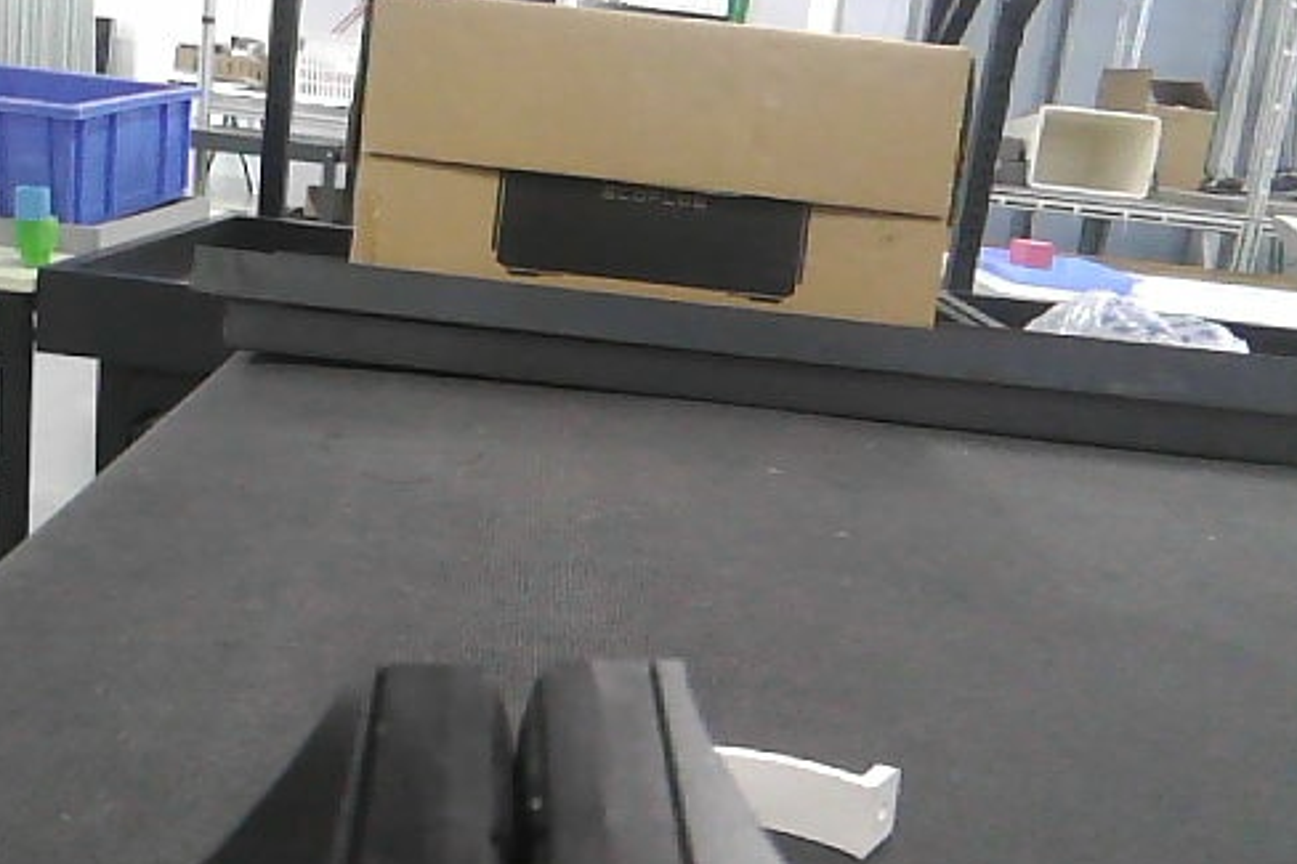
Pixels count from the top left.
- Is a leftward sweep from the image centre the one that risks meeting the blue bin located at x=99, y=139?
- yes
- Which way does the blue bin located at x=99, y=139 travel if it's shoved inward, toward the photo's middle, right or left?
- right
